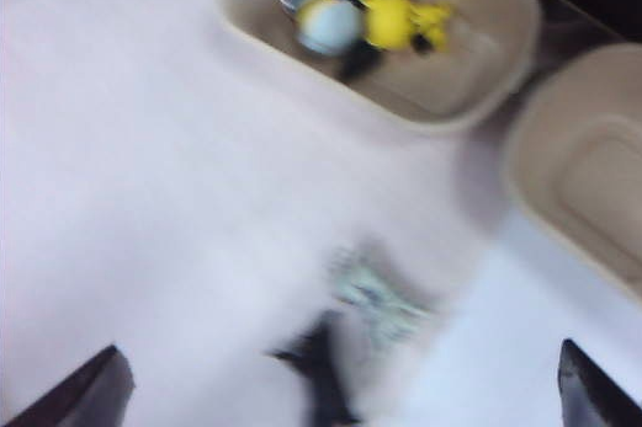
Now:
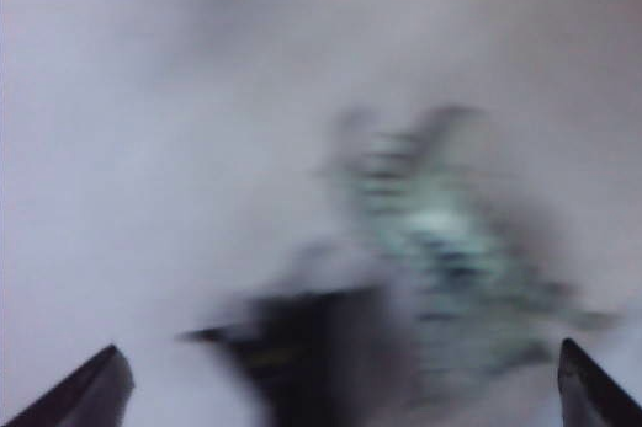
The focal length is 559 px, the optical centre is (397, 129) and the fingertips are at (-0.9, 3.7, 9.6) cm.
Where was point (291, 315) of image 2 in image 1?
[314, 339]
